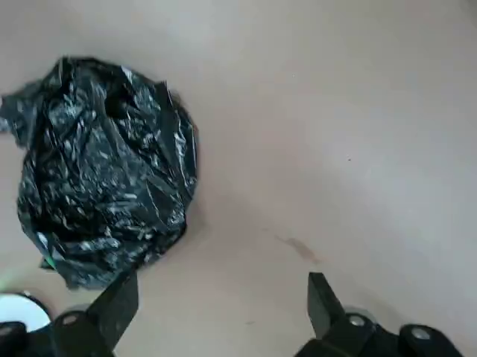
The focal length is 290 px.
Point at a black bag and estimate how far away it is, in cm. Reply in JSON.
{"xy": [108, 139], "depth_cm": 42.1}
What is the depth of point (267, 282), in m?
0.58
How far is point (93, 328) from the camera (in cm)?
9.1
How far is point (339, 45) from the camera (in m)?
0.45
